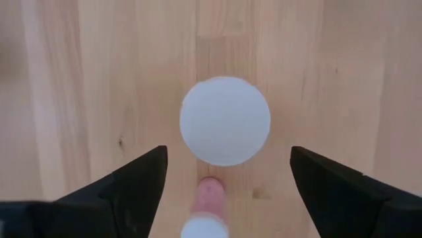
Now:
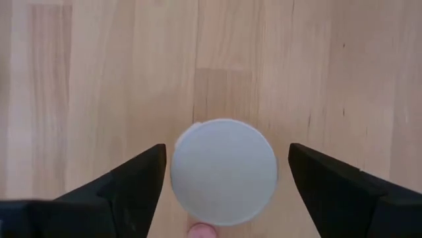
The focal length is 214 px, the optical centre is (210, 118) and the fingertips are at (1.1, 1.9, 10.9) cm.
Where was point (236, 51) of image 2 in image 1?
[233, 17]
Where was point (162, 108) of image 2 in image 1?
[168, 76]
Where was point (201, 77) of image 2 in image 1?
[202, 44]
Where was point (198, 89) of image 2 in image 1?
[200, 56]
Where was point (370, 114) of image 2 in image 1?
[361, 71]
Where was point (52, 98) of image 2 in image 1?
[67, 73]
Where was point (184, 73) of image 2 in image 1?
[186, 41]
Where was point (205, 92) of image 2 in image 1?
[207, 59]
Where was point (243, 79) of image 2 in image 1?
[241, 43]
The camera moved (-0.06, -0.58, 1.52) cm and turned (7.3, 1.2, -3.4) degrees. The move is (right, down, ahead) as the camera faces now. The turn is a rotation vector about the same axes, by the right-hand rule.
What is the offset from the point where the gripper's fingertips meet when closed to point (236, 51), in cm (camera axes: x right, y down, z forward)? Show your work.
Same point in image 1: (233, 17)
Lens distortion: small
With the camera's turn undone = (233, 17) rotated by (-7.3, -1.2, 3.4) degrees = (232, 50)
Parallax in x = 232 - 236 = -4 px, too small to triangulate
Depth ≈ 15.0 cm
Right of the camera = (x - centre x) · depth / focal length = (236 - 210) · 15.0 / 214 = 1.8 cm
Down from the camera = (y - centre y) · depth / focal length = (51 - 118) · 15.0 / 214 = -4.7 cm
From the fingertips = (right, down, depth) - fingertips = (1.8, -4.7, 15.0) - (1.1, 1.9, 10.9) = (0.7, -6.6, 4.1) cm
Between the fingers? no
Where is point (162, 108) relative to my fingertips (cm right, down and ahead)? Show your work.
Same point in image 1: (168, 76)
Lens distortion: small
With the camera's turn undone = (168, 76) rotated by (-7.3, -1.2, 3.4) degrees = (166, 101)
Parallax in y = 101 - 108 = -7 px, too small to triangulate
Depth ≈ 15.3 cm
Right of the camera = (x - centre x) · depth / focal length = (162 - 210) · 15.3 / 214 = -3.4 cm
Down from the camera = (y - centre y) · depth / focal length = (108 - 118) · 15.3 / 214 = -0.7 cm
From the fingertips = (right, down, depth) - fingertips = (-3.4, -0.7, 15.3) - (1.1, 1.9, 10.9) = (-4.5, -2.6, 4.4) cm
Between the fingers? no
